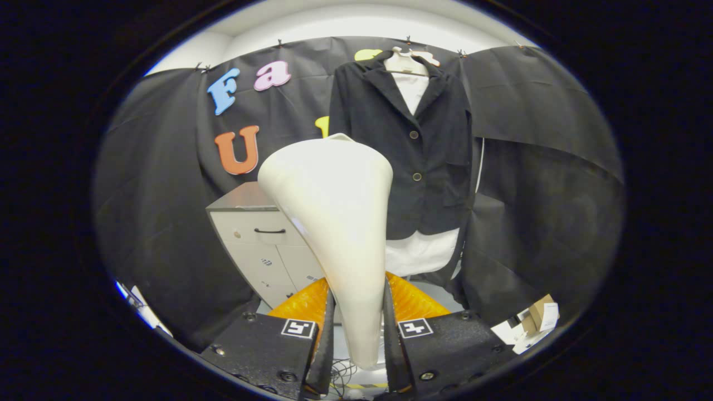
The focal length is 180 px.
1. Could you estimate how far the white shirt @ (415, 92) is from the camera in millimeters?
Approx. 397 mm.
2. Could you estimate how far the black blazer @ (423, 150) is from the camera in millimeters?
Approx. 438 mm.
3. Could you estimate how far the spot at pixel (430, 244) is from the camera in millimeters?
Approx. 526 mm.
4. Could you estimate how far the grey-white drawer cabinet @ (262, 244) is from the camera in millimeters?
Approx. 543 mm.
